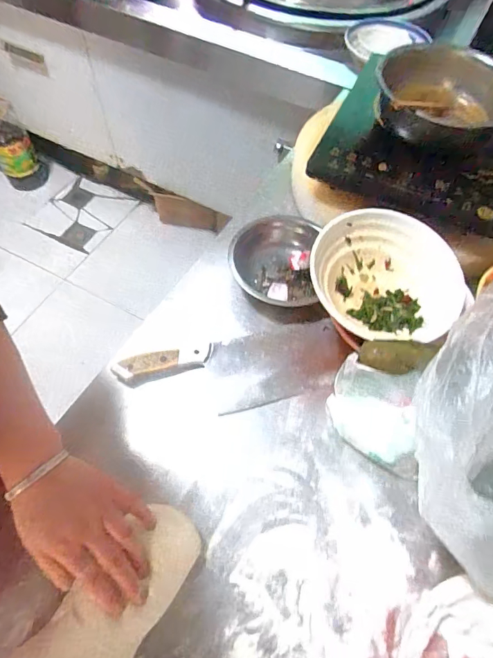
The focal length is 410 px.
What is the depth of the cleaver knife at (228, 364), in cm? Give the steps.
Opposite edges: (121, 383), (342, 345)
True size parallel to the image plane ≈ 28.7 cm
Size in pixels = √((342 − 121)² + (383 − 345)²) = 224 px
Depth = focal length × true size / size in pixels = 410 × 28.7 / 224 = 52.5 cm
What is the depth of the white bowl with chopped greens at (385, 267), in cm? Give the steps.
Opposite edges: (310, 277), (464, 278)
True size parallel to the image plane ≈ 19.6 cm
Size in pixels = √((464 − 310)² + (278 − 277)²) = 154 px
Depth = focal length × true size / size in pixels = 410 × 19.6 / 154 = 52.2 cm
